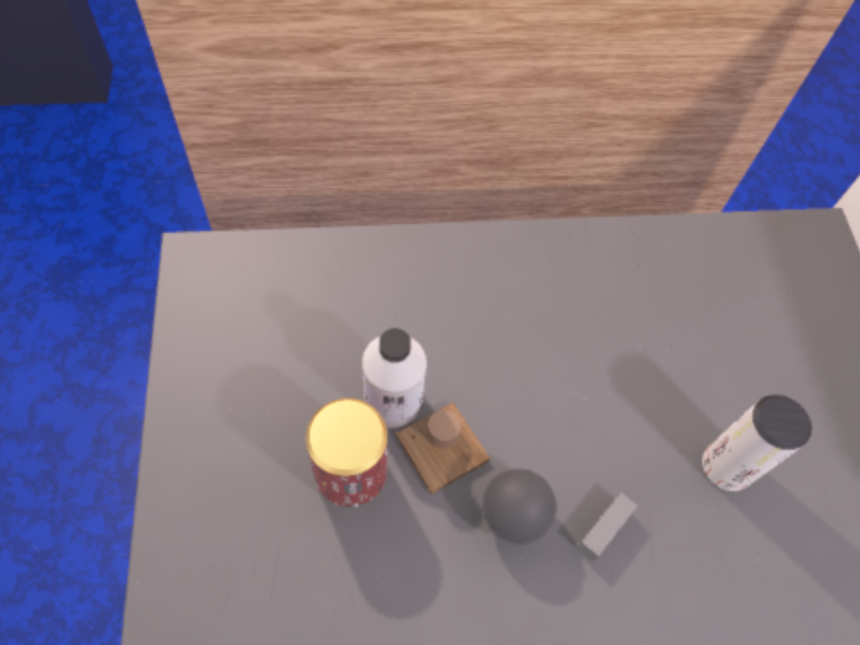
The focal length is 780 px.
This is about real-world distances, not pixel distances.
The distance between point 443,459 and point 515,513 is 4.3 in.
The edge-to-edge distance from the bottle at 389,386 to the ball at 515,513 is 4.2 in.
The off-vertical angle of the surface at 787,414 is 90 deg.
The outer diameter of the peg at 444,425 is 1.3 in.
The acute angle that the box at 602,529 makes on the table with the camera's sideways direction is 48 deg.
